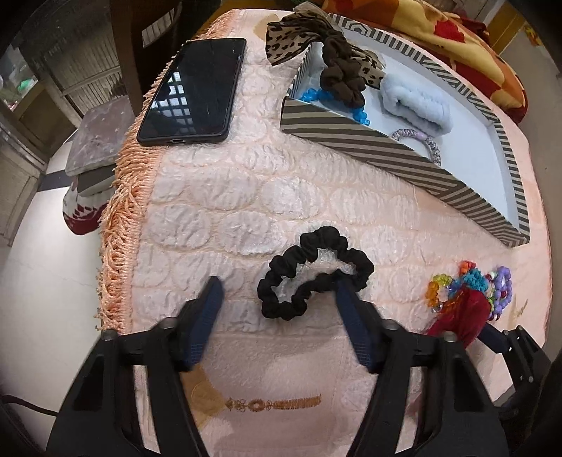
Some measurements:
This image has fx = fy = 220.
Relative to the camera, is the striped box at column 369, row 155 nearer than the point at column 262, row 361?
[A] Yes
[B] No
[B] No

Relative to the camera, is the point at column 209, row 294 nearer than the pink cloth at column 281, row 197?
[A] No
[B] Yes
[B] Yes

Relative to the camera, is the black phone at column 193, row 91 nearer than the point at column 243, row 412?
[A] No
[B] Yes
[A] No

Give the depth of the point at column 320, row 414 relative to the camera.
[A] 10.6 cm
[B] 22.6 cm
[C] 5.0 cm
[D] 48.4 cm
[A] 10.6 cm

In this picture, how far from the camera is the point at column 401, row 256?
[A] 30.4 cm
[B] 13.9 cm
[B] 13.9 cm

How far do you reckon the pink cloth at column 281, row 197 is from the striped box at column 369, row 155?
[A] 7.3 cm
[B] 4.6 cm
[A] 7.3 cm

